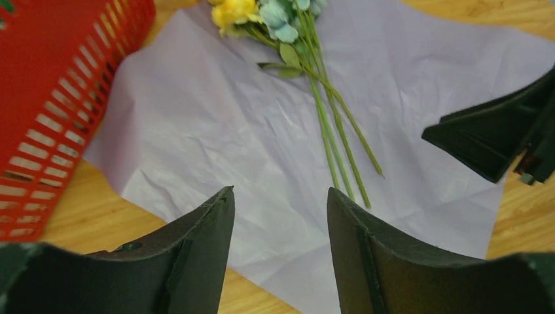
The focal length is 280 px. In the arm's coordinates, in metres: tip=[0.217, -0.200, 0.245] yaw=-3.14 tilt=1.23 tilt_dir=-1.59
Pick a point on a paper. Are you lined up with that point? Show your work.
Paper: at (211, 127)
Where the gripper would land if lowered straight down: (267, 231)
Error right in the picture ≈ -0.084 m
Error up in the picture ≈ 0.140 m
Picture right, in the arm's axes = (cos(yaw), sin(yaw)) = (cos(-3.14), sin(-3.14)) = (-1.000, -0.002)
Picture up, in the arm's axes = (-sin(yaw), cos(yaw)) = (0.002, -1.000)
Move = error right × picture right + error up × picture up = -0.084 × (-1.000, -0.002) + 0.140 × (0.002, -1.000) = (0.084, -0.140) m
Goal = tip + move = (0.217, -0.200) + (0.084, -0.140) = (0.301, -0.340) m
Distance to move = √(0.084² + (-0.140)²) = 0.163 m
Lined up (within 0.02 m)? 0.163 ≥ 0.02, so no
